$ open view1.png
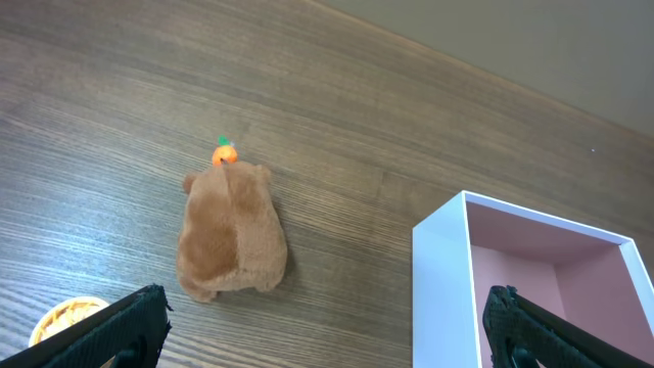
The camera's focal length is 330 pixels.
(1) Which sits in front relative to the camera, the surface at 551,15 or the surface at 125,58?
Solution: surface at 125,58
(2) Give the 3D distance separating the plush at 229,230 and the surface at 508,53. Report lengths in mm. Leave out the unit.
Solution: 533
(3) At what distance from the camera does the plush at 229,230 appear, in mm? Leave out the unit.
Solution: 219
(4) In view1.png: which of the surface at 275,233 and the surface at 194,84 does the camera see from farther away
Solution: surface at 194,84
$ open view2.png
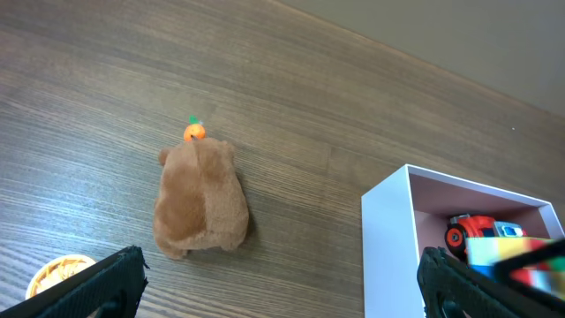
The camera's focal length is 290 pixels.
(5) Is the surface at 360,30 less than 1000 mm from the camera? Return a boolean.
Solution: True
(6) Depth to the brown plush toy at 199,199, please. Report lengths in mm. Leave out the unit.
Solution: 219
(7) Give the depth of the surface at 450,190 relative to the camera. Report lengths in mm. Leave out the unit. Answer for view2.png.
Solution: 321
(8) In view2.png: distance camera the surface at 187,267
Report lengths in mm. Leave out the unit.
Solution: 272
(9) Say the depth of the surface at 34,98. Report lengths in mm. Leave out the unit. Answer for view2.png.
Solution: 311
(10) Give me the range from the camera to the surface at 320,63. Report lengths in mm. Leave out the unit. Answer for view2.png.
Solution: 472
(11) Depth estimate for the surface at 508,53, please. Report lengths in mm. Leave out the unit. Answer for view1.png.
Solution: 532
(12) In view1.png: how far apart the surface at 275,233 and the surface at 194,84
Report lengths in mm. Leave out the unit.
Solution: 237
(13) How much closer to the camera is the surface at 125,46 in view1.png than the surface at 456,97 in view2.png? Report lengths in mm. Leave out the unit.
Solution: 151
